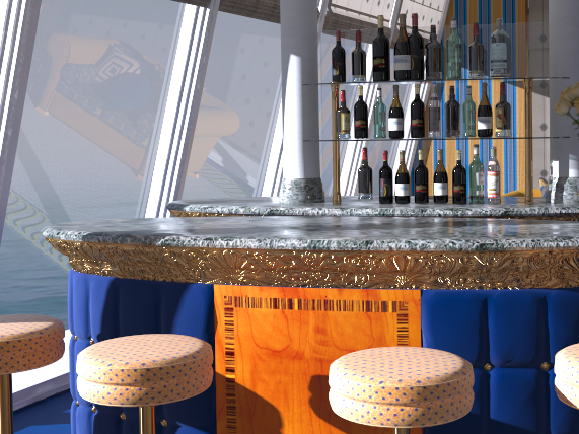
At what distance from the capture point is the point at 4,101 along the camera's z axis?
419 cm

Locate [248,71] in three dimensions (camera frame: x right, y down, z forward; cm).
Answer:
(-130, -469, 2886)

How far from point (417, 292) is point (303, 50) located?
5.65 feet

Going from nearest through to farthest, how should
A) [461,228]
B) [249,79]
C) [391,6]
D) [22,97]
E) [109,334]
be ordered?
[461,228] → [109,334] → [22,97] → [391,6] → [249,79]

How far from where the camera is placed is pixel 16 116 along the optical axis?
4.23 metres

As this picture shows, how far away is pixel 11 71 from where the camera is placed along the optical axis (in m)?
4.16

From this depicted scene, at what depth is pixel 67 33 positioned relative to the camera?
2551 cm

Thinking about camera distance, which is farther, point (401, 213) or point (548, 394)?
point (401, 213)

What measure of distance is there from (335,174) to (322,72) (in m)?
0.50

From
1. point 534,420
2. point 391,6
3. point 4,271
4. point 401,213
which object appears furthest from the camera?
point 4,271

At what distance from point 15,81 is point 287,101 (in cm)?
125

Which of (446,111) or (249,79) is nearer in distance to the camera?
(446,111)

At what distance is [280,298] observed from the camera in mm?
2982

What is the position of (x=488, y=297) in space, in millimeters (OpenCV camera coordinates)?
(627, 254, 2822)

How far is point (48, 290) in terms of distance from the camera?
2630 centimetres

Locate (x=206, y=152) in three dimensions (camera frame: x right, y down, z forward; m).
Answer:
(-2.60, -2.03, 28.42)

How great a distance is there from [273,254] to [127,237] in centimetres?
54

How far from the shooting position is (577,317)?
281 centimetres

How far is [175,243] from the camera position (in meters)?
3.02

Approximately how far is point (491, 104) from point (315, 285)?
156 centimetres

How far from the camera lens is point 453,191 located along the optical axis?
4001 mm

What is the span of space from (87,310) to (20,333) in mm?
415

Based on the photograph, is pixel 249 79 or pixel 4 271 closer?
pixel 4 271
